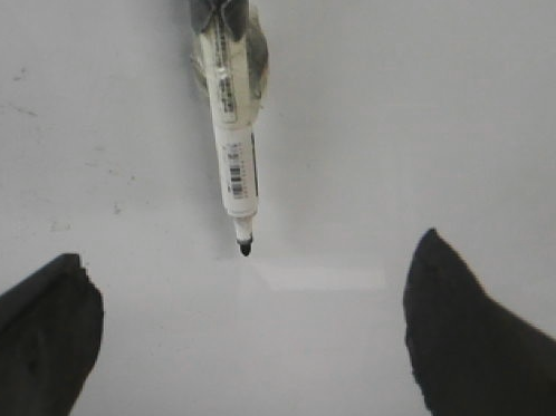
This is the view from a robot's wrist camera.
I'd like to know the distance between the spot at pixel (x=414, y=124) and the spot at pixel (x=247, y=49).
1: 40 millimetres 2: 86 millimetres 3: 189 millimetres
2
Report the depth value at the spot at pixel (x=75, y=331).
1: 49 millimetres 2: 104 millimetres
2
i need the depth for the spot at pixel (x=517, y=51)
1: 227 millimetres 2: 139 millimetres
1
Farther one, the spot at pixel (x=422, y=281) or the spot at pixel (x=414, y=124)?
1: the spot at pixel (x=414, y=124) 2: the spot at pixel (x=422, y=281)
1
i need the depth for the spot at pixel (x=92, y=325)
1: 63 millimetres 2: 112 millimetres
2
